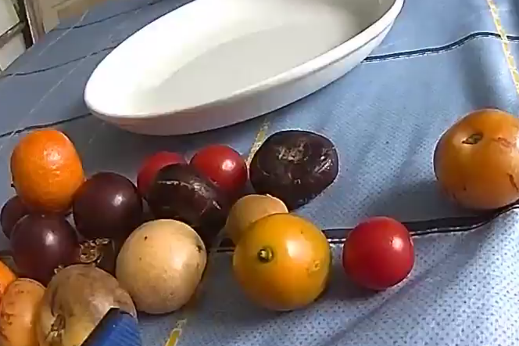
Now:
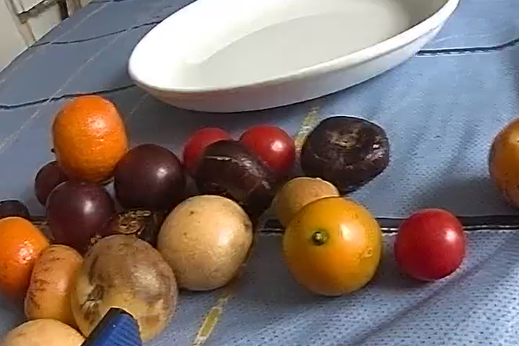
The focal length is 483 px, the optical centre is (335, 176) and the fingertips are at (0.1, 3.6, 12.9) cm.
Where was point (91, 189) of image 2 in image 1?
[51, 220]
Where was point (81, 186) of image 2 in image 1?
[42, 218]
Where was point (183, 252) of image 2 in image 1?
[139, 277]
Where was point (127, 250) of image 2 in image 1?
[85, 280]
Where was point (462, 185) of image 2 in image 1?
[411, 190]
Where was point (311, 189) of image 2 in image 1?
[259, 207]
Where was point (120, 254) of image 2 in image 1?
[78, 283]
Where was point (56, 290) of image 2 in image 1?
[23, 322]
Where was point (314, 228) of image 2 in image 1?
[259, 246]
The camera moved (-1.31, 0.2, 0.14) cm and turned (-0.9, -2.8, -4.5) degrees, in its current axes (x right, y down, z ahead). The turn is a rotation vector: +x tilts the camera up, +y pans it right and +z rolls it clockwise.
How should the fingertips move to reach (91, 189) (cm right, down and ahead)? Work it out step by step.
Same point in image 1: (51, 220)
Lens distortion: too large to triangulate
Depth ≈ 22.7 cm
Right of the camera ≈ -12.6 cm
Down from the camera ≈ 0.7 cm
From the fingertips = (right, down, depth) − fingertips = (-12.6, 0.7, 22.7) − (0.1, 3.6, 12.9) = (-12.7, -2.9, 9.8) cm
Between the fingers? no
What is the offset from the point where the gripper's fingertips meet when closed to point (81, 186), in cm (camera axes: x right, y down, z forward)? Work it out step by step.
Same point in image 1: (42, 218)
Lens distortion: too large to triangulate
Depth ≈ 22.5 cm
Right of the camera ≈ -13.1 cm
Down from the camera ≈ 0.5 cm
From the fingertips = (right, down, depth) − fingertips = (-13.1, 0.5, 22.5) − (0.1, 3.6, 12.9) = (-13.2, -3.1, 9.6) cm
Between the fingers? no
